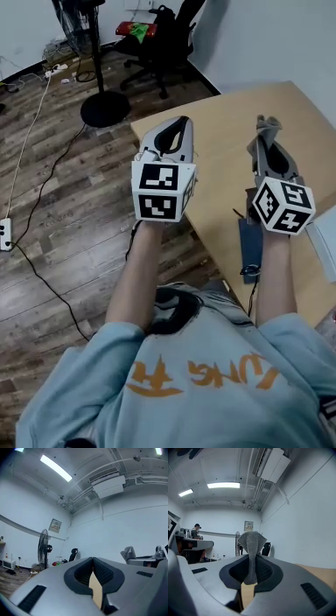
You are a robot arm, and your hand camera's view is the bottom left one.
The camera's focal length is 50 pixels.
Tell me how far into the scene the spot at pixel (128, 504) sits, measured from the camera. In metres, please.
It's about 0.980 metres away.
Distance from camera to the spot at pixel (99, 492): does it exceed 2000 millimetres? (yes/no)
No
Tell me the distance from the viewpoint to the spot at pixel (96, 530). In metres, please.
1.453 metres or so.
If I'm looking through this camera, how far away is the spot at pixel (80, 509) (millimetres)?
Roughly 2448 millimetres from the viewpoint.
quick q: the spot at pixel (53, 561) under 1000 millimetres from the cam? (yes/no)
No
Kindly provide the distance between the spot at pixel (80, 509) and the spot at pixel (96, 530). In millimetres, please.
Estimated: 1599 millimetres.
